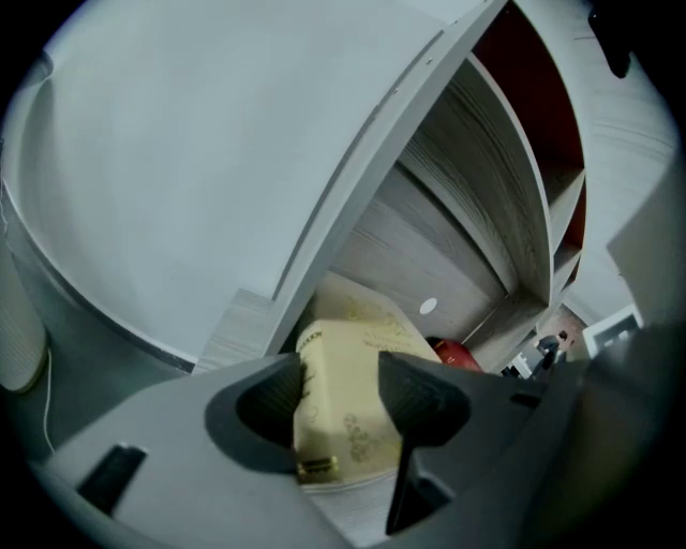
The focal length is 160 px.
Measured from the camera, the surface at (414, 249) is 0.259 m away.
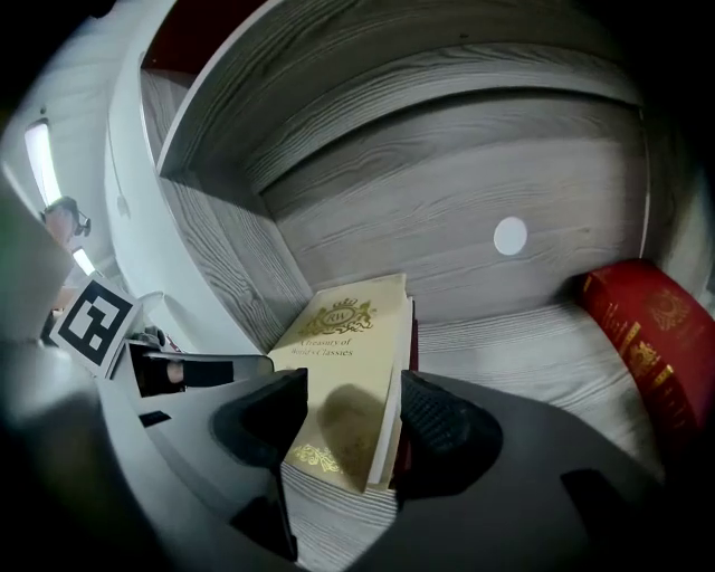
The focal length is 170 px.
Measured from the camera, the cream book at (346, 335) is 0.137 m away.
